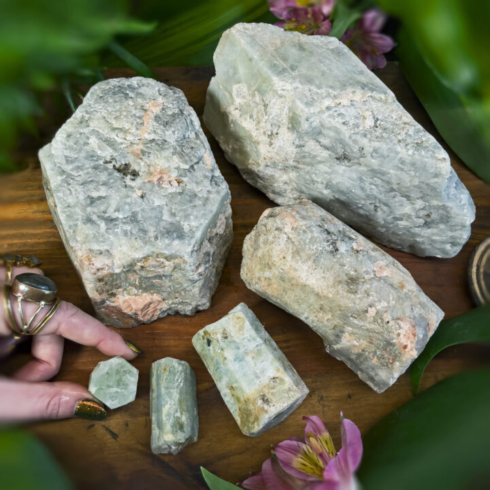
The pink flower petal at (351, 444) appears at a camera distance of 34.2cm.
